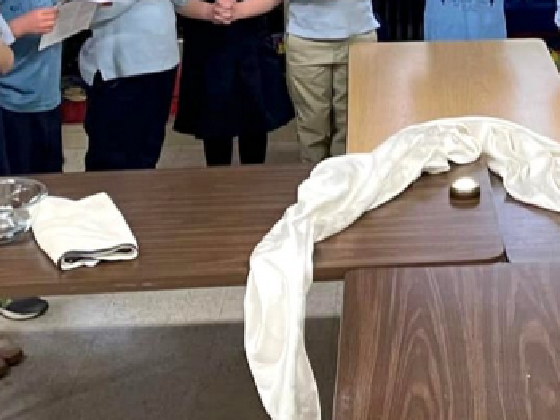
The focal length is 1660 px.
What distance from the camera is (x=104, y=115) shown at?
4492mm

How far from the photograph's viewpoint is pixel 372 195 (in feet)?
10.3

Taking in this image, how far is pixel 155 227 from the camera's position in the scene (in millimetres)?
3152

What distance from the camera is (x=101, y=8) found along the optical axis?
4.43 m

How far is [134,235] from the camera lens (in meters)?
3.11

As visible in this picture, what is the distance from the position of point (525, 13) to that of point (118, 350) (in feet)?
8.99

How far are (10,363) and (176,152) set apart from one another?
77.5 inches

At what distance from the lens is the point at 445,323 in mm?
2540

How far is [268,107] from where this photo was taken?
480cm

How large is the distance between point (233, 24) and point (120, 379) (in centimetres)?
122

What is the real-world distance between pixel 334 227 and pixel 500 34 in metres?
2.05

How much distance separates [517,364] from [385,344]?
0.22m

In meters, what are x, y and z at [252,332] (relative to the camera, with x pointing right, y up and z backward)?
(-0.04, -0.21, -2.86)

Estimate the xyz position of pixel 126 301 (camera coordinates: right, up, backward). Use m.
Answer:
(-0.40, -0.24, -4.48)

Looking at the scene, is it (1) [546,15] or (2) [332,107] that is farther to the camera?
(1) [546,15]

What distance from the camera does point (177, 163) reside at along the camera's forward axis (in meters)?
5.81

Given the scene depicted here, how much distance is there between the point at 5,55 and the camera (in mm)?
3864

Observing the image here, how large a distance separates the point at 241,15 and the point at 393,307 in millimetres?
2215

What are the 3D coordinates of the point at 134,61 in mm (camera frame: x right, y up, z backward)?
(-374, 388, -4422)

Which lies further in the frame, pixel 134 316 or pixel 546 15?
pixel 546 15
